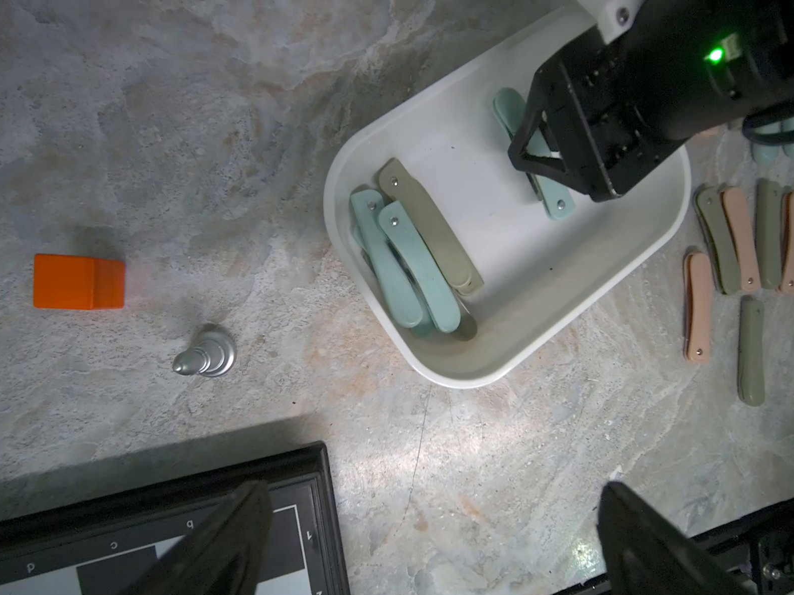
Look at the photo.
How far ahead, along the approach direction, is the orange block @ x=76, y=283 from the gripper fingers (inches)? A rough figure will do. Approx. 5 in.
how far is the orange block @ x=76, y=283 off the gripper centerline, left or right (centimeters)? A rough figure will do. Should be 20 cm to the left.
